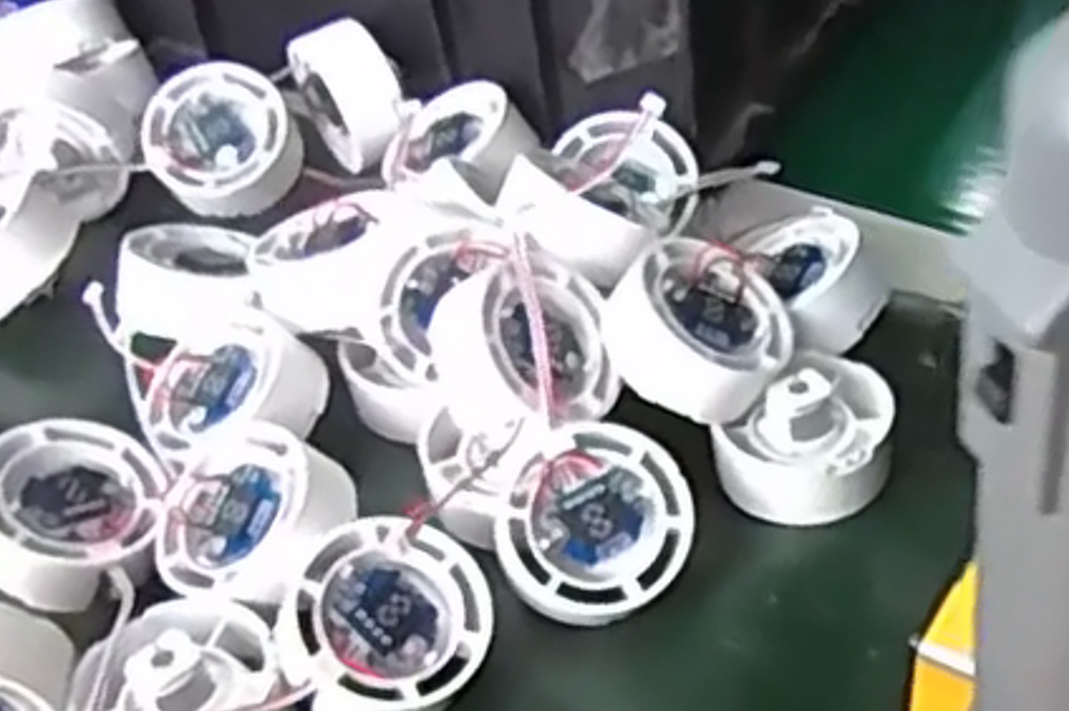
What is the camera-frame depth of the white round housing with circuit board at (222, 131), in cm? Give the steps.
Edge pixels: (139, 140), (303, 140)
Physical span across the line of sight ≈ 6.4 cm
Apparent span = 303 - 139 = 164 px
Focal length ≈ 1410 px
Depth = focal length · physical span / apparent span = 1410 · 6.4 / 164 = 55.0 cm
